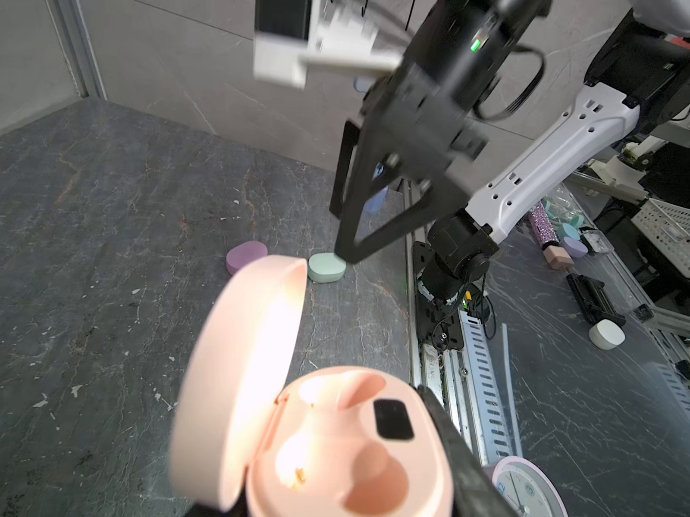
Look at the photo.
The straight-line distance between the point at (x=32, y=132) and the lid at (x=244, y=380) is 72.1 cm.
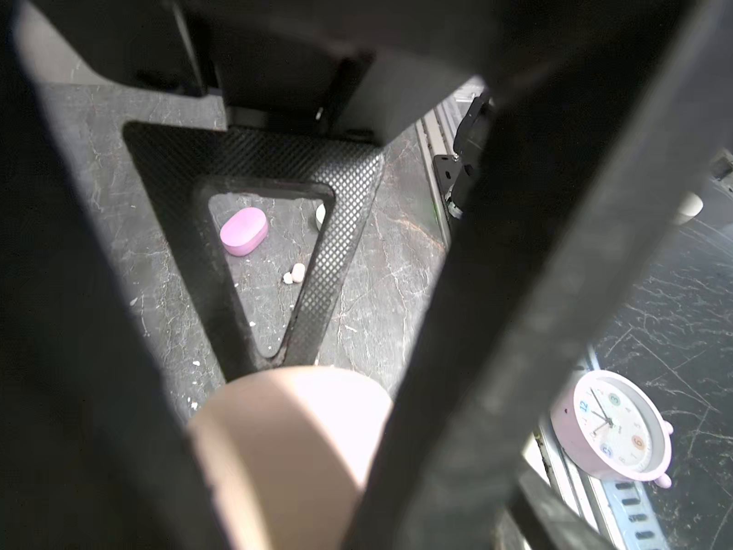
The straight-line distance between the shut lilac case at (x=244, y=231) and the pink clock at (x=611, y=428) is 41.4 cm.
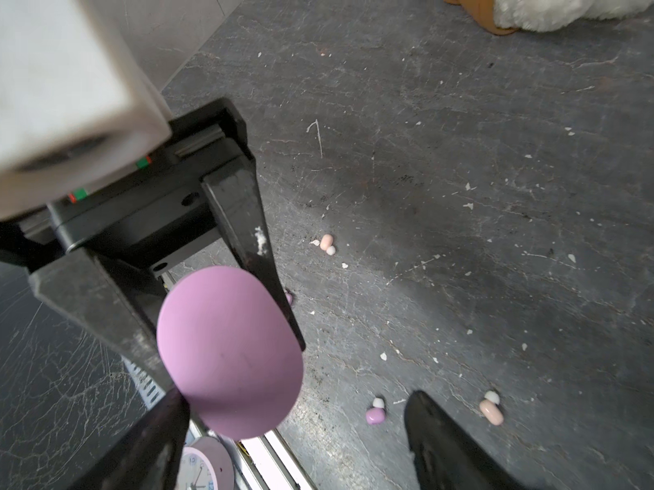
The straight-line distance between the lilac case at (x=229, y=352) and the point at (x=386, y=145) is 37.9 cm.
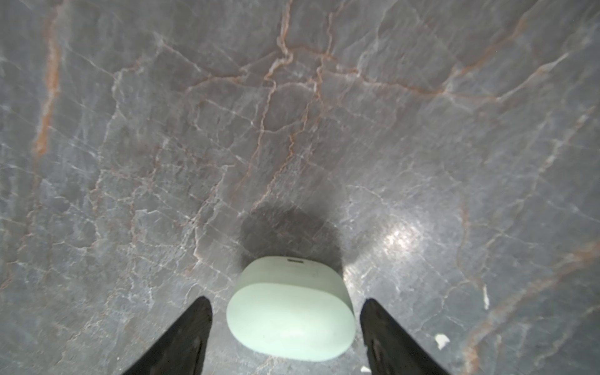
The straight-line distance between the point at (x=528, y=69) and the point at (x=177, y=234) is 17.2 cm.
